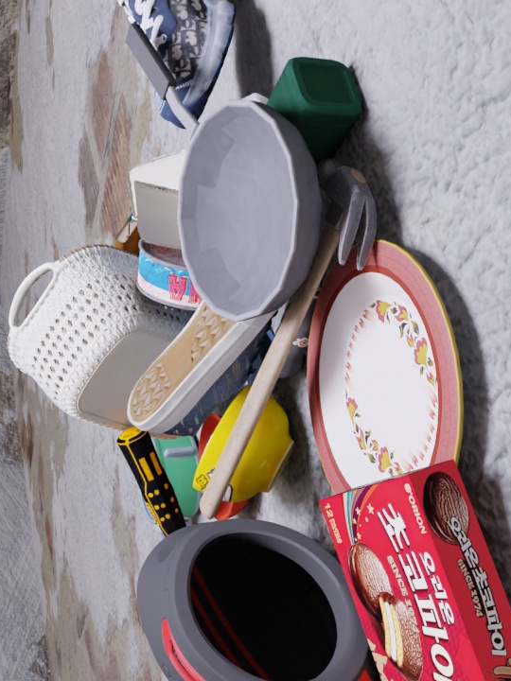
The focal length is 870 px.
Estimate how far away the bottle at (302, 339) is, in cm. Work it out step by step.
Edges: (314, 294), (300, 371)
Real size ≈ 7.1 cm
Size in pixels = √((314 − 300)² + (371 − 294)²) = 78 px
Depth = focal length × real size ÷ size in pixels = 870 × 7.1 ÷ 78 = 79.2 cm
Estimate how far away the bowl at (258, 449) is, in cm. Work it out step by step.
Edges: (250, 386), (197, 490)
Real size ≈ 11.4 cm
Size in pixels = √((250 − 197)² + (490 − 386)²) = 117 px
Depth = focal length × real size ÷ size in pixels = 870 × 11.4 ÷ 117 = 84.8 cm
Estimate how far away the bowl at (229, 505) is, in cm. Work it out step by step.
Edges: (208, 416), (234, 516)
Real size ≈ 11.7 cm
Size in pixels = √((234 − 208)² + (516 − 416)²) = 103 px
Depth = focal length × real size ÷ size in pixels = 870 × 11.7 ÷ 103 = 98.8 cm
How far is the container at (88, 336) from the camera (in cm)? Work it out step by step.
Edges: (135, 255), (53, 403)
Real size ≈ 19.2 cm
Size in pixels = √((135 − 53)² + (403 − 255)²) = 169 px
Depth = focal length × real size ÷ size in pixels = 870 × 19.2 ÷ 169 = 98.8 cm
